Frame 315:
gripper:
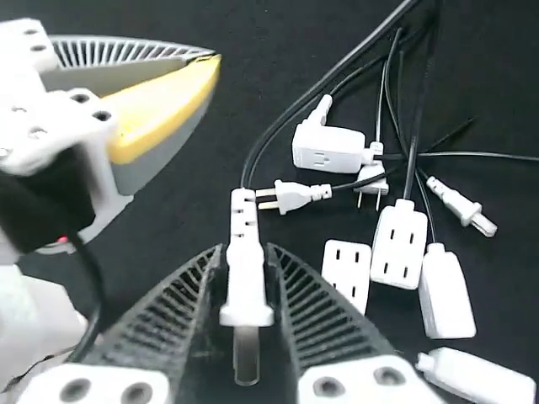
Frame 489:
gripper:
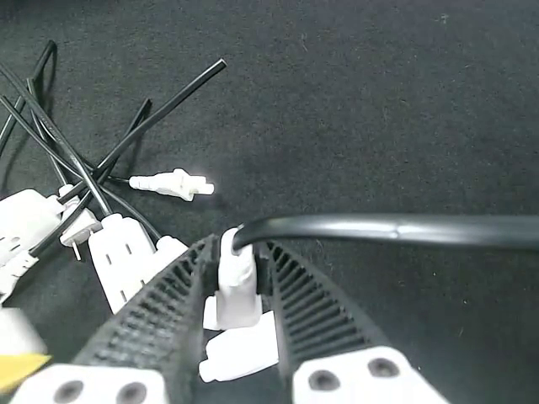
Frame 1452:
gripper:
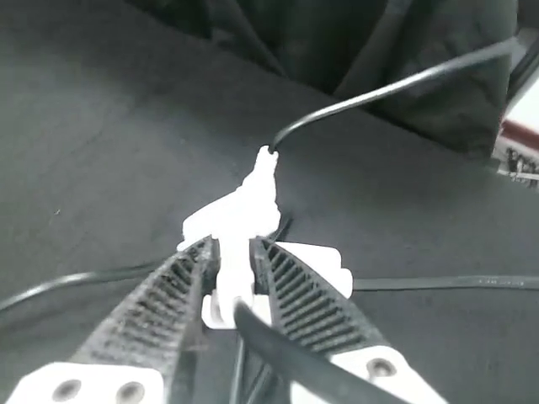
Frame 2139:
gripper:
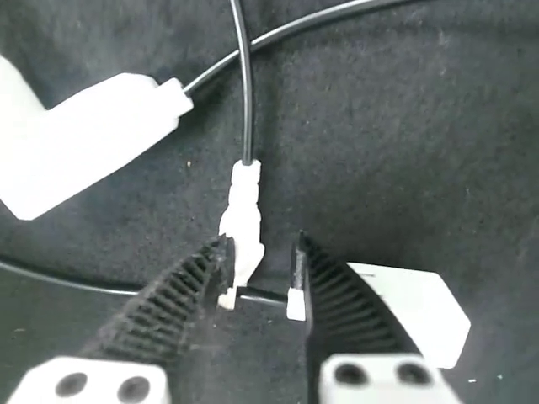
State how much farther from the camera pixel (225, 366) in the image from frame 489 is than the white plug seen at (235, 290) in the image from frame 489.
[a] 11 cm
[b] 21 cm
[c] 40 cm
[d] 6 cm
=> d
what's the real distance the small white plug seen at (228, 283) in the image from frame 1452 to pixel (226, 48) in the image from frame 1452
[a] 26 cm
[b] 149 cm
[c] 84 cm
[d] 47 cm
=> a
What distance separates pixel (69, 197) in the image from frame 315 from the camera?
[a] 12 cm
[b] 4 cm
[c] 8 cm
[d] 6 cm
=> a
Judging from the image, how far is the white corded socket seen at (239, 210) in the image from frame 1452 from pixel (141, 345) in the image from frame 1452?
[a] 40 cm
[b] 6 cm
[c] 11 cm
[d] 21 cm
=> c
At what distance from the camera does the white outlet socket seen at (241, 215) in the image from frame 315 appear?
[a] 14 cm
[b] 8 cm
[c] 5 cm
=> a
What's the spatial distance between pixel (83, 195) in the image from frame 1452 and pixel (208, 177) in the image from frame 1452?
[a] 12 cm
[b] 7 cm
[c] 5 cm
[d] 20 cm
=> b
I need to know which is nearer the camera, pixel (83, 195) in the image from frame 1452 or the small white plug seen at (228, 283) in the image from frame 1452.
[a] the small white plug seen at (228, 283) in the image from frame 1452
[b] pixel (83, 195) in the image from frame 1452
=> a
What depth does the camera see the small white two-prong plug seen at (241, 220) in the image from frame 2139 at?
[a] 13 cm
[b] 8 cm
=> a
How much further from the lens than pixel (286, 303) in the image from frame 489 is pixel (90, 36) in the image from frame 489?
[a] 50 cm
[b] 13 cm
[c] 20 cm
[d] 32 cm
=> c
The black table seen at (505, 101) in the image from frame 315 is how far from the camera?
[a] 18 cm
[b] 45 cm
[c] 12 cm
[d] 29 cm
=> d
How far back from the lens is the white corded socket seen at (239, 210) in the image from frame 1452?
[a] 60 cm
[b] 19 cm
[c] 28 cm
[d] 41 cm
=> b
